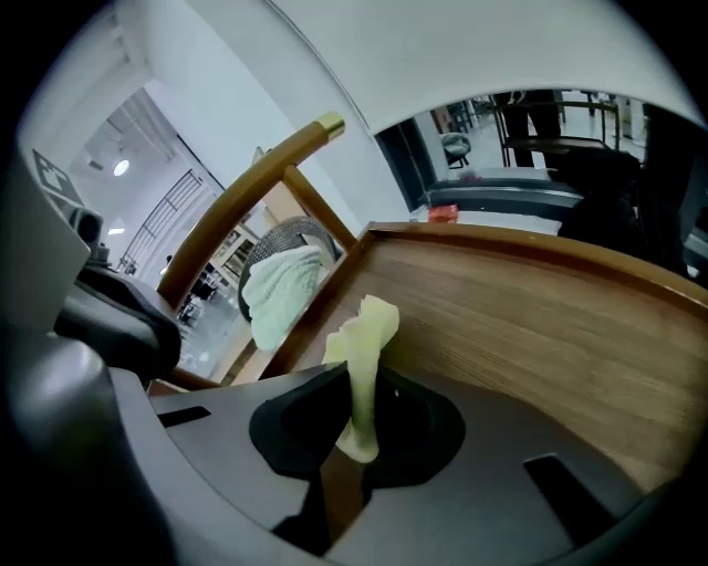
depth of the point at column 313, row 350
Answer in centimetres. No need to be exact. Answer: 15 centimetres
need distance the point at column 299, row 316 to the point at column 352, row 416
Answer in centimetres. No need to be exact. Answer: 11 centimetres
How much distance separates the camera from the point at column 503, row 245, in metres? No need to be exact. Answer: 0.09 metres
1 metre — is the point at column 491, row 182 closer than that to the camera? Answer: yep
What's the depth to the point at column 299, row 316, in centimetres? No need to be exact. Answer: 16 centimetres
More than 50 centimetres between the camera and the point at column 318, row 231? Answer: yep
